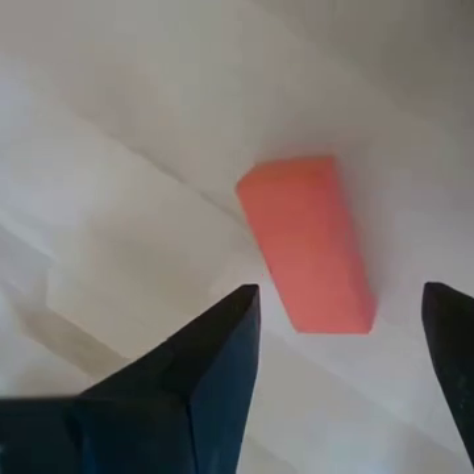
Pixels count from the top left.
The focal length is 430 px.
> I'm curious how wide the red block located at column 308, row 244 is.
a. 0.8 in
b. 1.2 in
b. 1.2 in
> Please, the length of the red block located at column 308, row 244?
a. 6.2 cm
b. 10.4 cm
a. 6.2 cm
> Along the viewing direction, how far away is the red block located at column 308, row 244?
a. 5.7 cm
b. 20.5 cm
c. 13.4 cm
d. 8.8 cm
c. 13.4 cm
